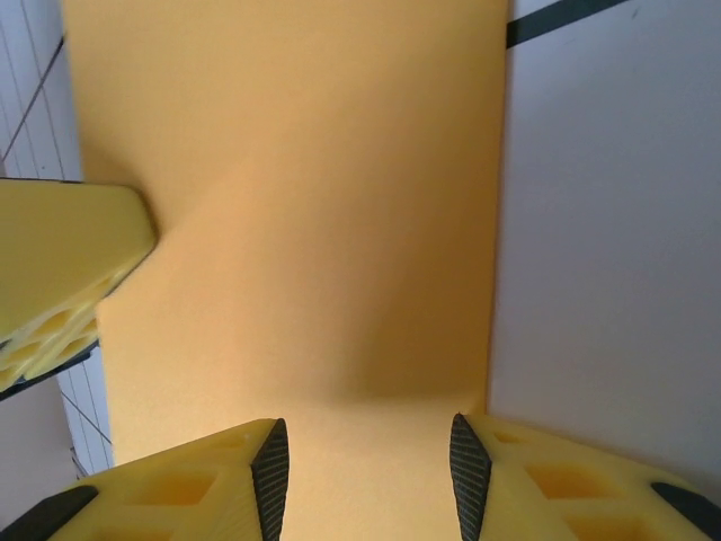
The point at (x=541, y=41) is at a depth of 7.2 cm.
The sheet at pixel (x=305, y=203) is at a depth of 10.0 cm.
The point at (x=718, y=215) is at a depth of 6.0 cm.
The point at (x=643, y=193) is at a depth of 6.6 cm.
